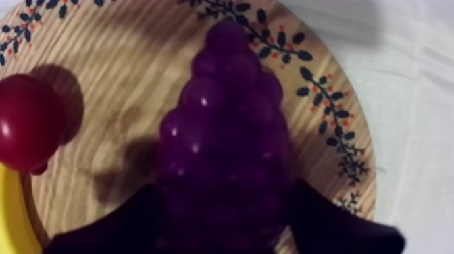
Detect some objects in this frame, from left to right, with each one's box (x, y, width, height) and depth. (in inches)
round wooden plate: [0, 0, 376, 245], 4.9 in
red plastic fruit: [0, 74, 66, 99], 3.5 in

